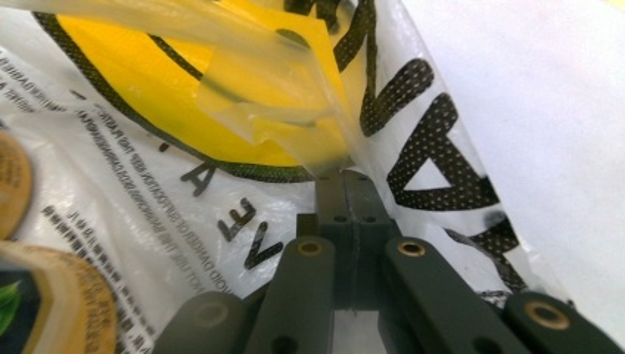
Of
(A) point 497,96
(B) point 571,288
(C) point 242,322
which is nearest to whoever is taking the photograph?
(C) point 242,322

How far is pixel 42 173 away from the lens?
11.9cm

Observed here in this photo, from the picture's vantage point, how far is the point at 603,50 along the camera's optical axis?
0.458 ft

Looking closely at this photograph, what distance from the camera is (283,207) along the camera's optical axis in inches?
4.10

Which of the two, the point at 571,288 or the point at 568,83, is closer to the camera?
the point at 571,288

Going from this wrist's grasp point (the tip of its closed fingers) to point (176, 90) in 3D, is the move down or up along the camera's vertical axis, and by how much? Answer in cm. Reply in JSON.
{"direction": "up", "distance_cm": 3.9}

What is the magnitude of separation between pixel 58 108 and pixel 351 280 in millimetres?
132

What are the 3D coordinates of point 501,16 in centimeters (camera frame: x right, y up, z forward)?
(8.8, 7.4, 14.8)

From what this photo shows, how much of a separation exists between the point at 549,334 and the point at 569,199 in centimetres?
8.7

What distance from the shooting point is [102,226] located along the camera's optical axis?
4.38 inches

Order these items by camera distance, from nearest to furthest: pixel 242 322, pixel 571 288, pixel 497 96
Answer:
pixel 242 322 < pixel 571 288 < pixel 497 96

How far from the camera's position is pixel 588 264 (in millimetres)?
107

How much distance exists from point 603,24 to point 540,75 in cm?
4.6

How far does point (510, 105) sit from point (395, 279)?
10.4 centimetres

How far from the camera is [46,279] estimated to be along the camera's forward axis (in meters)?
0.08

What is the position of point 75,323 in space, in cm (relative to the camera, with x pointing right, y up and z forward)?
(-6.1, -3.8, 8.2)

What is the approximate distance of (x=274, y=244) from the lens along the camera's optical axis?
9.7 cm

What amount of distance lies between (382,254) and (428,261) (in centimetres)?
1.0

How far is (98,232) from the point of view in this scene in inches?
4.33

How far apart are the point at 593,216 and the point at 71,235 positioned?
18.2 cm

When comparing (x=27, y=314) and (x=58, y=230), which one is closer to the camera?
(x=27, y=314)

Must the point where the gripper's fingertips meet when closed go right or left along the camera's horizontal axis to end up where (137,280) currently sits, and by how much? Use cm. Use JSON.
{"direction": "left", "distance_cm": 6.7}

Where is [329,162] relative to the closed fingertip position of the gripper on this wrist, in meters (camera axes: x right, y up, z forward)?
(-0.003, 0.011, 0.002)

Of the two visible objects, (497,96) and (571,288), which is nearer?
(571,288)

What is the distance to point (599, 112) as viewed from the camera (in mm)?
128

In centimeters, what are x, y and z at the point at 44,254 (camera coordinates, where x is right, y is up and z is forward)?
(-7.8, -2.3, 9.3)

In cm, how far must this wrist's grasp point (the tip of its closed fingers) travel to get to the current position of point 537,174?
7.6
